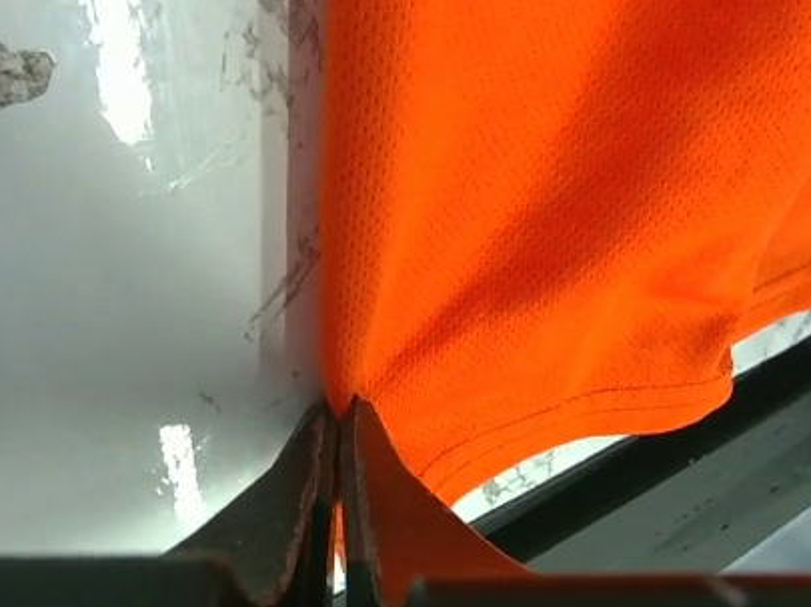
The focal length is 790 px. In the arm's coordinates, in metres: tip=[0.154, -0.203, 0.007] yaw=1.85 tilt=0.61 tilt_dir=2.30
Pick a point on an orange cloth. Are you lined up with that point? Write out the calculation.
Orange cloth: pixel (643, 77)
Where the gripper would land if lowered vertically: (335, 415)
Gap right in the picture ≈ 0.061 m
Gap up in the picture ≈ 0.055 m
Picture right, in the arm's axes = (cos(yaw), sin(yaw)) = (cos(1.85), sin(1.85)) = (-0.276, 0.961)
Picture up, in the arm's axes = (-sin(yaw), cos(yaw)) = (-0.961, -0.276)
Move = gap right * picture right + gap up * picture up = 0.061 * (-0.276, 0.961) + 0.055 * (-0.961, -0.276) = (-0.070, 0.043) m
Target = tip + move = (0.154, -0.203) + (-0.070, 0.043) = (0.084, -0.160) m
Length of the move = sqrt((-0.070)^2 + 0.043^2) = 0.082 m
Lined up (within 0.02 m)? 0.082 >= 0.02, so no
